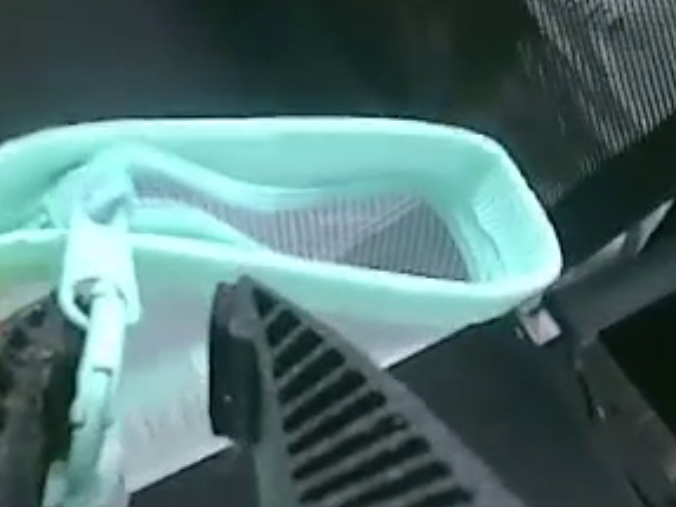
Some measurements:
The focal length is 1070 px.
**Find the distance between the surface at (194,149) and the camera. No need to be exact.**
Looks like 17cm.

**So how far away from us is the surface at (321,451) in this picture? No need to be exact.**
About 11cm.

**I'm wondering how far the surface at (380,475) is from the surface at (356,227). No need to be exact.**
Looks like 12cm.

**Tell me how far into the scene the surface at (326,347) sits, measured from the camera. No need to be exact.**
Its depth is about 12cm.

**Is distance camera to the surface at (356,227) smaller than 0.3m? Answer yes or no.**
Yes.

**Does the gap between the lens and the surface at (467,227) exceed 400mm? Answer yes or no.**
No.

